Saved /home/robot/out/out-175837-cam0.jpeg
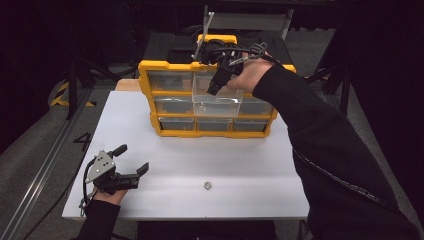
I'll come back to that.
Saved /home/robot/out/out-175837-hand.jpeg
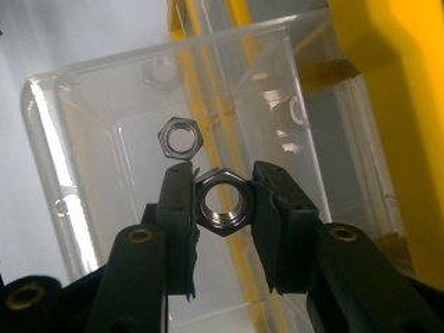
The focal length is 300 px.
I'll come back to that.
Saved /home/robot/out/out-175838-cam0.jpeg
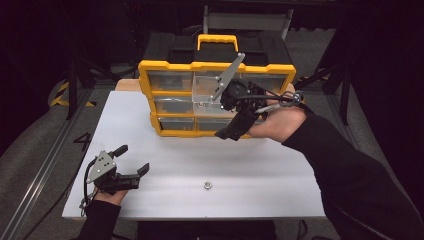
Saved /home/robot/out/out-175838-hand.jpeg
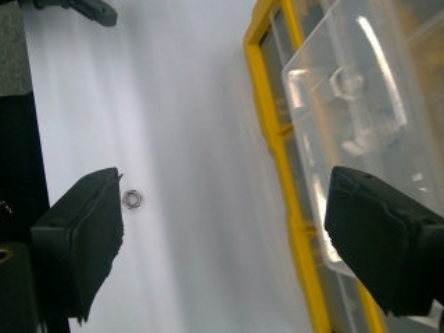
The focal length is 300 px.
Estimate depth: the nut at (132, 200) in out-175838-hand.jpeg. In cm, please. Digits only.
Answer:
34.7
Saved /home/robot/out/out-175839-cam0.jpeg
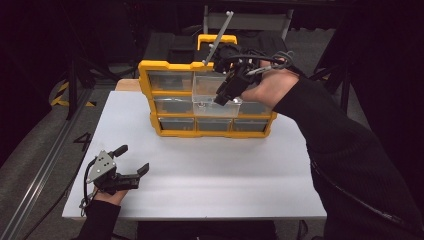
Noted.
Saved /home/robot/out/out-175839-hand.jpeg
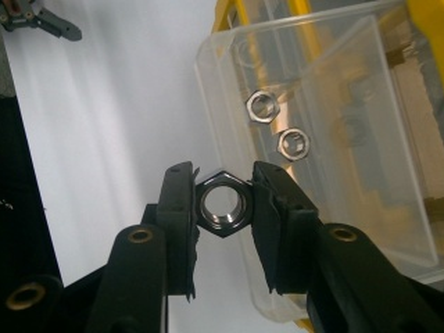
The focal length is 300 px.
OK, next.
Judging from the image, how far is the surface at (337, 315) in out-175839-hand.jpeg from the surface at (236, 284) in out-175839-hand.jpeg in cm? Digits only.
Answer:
36.6
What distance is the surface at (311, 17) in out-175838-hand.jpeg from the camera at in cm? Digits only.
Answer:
28.0
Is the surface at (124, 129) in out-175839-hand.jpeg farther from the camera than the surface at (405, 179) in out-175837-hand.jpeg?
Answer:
yes
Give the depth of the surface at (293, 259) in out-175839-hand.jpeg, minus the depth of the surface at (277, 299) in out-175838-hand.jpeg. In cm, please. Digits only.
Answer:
-28.8
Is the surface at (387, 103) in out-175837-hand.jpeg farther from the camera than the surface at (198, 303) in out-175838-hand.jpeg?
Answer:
no
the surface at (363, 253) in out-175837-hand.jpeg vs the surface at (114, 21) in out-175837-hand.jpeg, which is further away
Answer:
surface at (114, 21) in out-175837-hand.jpeg
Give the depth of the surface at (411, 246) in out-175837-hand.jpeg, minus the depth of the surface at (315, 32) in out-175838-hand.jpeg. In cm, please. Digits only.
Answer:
-17.6
